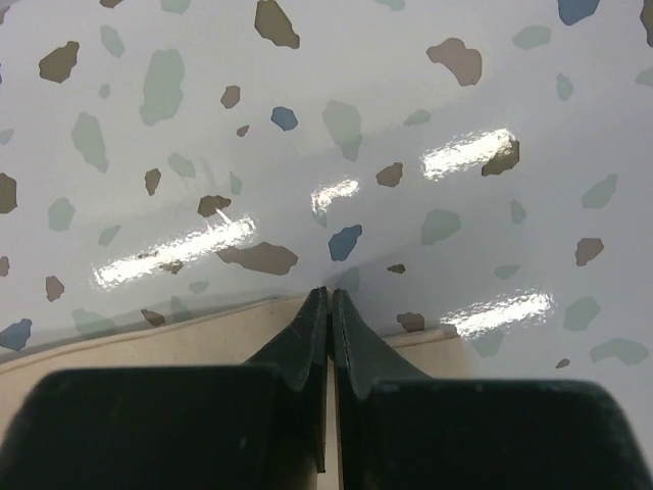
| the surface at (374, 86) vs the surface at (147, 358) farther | surface at (147, 358) |
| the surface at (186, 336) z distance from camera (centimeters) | 16 |
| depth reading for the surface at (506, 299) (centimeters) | 15 |
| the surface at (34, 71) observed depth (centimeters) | 15 |
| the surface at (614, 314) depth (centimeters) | 15 |
